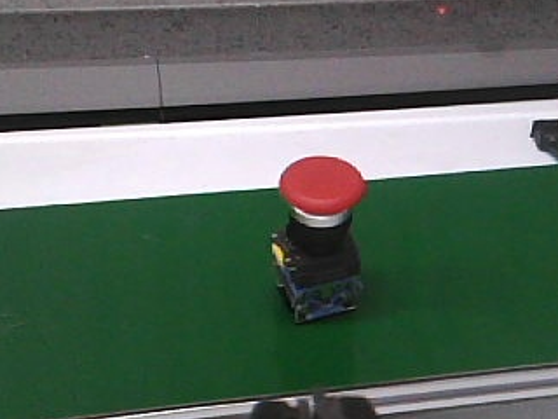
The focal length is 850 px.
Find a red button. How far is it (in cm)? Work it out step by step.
Position in the image: (318, 184)
Opposite edges: (279, 185), (367, 185)
Size in pixels = 367 − 279 = 88 px
Real size ≈ 3.8 cm
Depth = focal length × real size ÷ size in pixels = 850 × 3.8 ÷ 88 = 36.7 cm
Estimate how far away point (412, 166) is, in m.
0.623
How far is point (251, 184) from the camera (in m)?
0.603
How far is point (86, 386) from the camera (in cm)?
38.1
